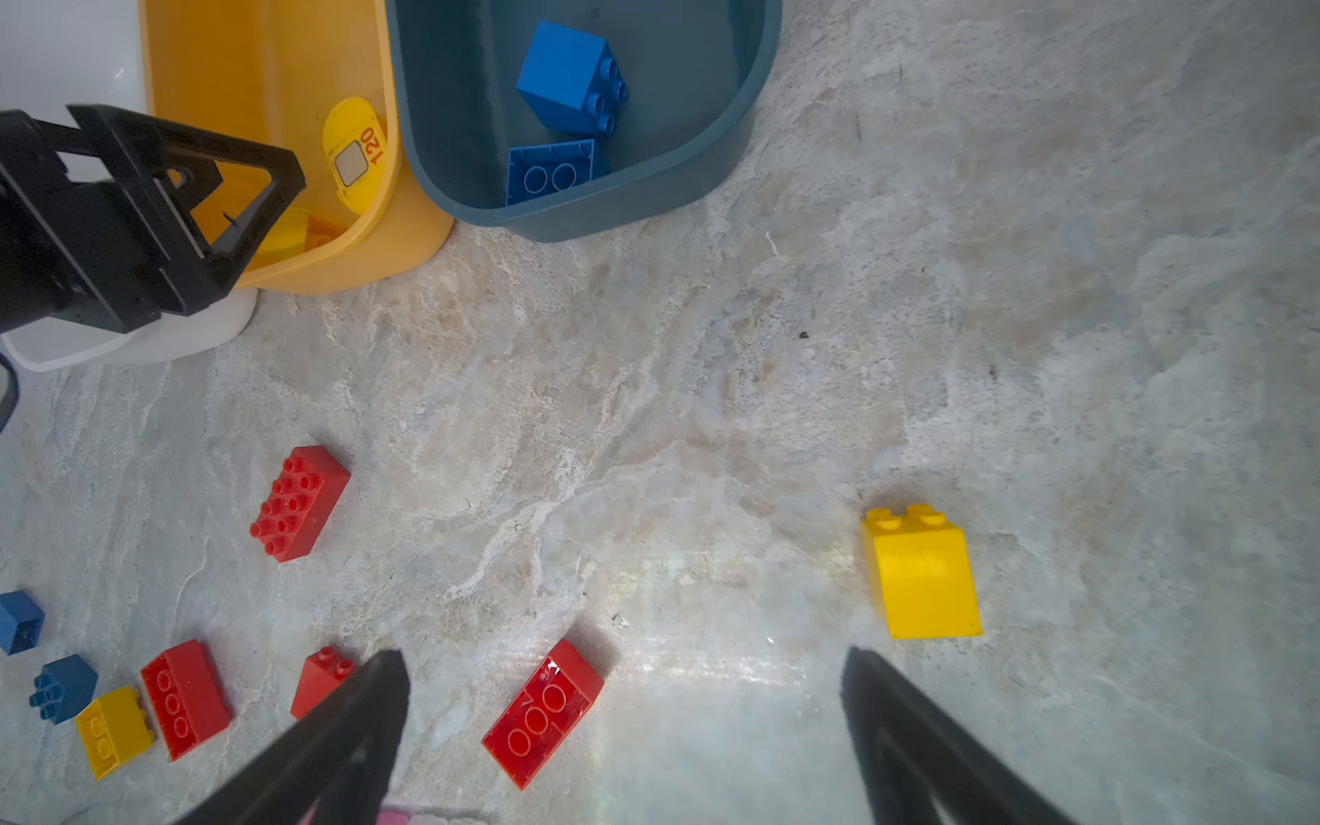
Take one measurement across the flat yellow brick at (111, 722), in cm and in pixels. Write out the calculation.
Physical span: about 4.9 cm
Opposite edges: (103, 696), (126, 763)
Span in the image = sqrt((126 - 103)^2 + (763 - 696)^2) = 71 px
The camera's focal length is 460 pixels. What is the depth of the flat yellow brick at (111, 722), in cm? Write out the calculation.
Distance from the camera = focal length * physical span / span in the image = 460 * 4.9 / 71 = 31.7 cm
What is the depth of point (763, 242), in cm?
22.6
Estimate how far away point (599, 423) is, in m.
0.251
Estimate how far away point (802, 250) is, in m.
0.221
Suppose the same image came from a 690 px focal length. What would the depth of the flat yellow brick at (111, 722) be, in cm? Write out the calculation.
Distance from the camera = focal length * physical span / span in the image = 690 * 4.9 / 71 = 47.6 cm
